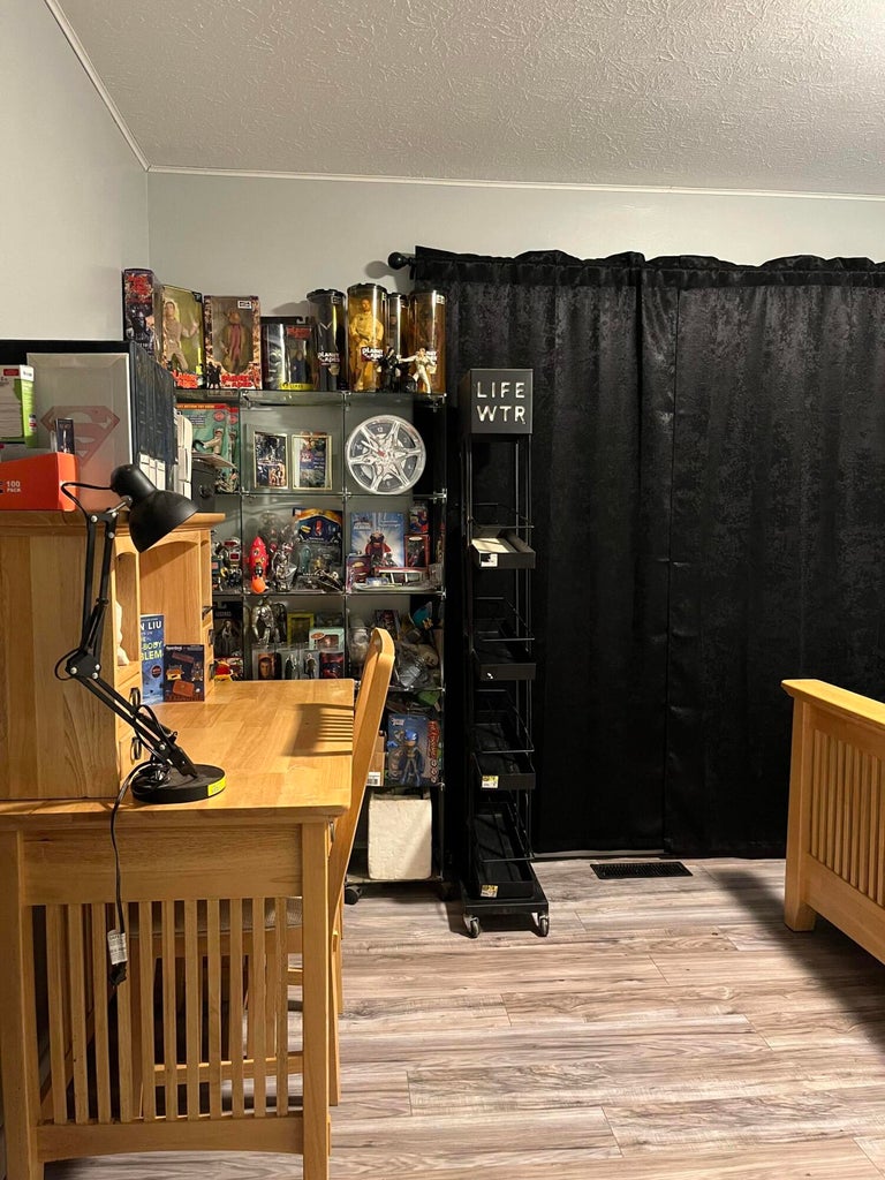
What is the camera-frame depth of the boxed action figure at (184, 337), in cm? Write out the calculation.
Edge pixels: (180, 288), (182, 388)
True size across the line of sight ~ 30.5 cm
Size in the image = sqrt((182 - 180)**2 + (388 - 288)**2) = 100 px
Focal length ~ 890 px
Depth = focal length * true size / size in the image = 890 * 30.5 / 100 = 271.4 cm
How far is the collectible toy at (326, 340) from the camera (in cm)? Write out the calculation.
Edge pixels: (326, 289), (327, 391)
True size across the line of sight ~ 32.3 cm
Size in the image = sqrt((327 - 326)**2 + (391 - 289)**2) = 102 px
Depth = focal length * true size / size in the image = 890 * 32.3 / 102 = 281.8 cm
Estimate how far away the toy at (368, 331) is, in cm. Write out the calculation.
Edge pixels: (366, 283), (363, 392)
True size across the line of sight ~ 34.0 cm
Size in the image = sqrt((366 - 363)**2 + (392 - 283)**2) = 109 px
Depth = focal length * true size / size in the image = 890 * 34.0 / 109 = 277.6 cm
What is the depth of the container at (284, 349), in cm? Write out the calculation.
Edge pixels: (287, 316), (287, 390)
True size across the line of sight ~ 23.0 cm
Size in the image = 390 - 316 = 74 px
Depth = focal length * true size / size in the image = 890 * 23.0 / 74 = 276.6 cm
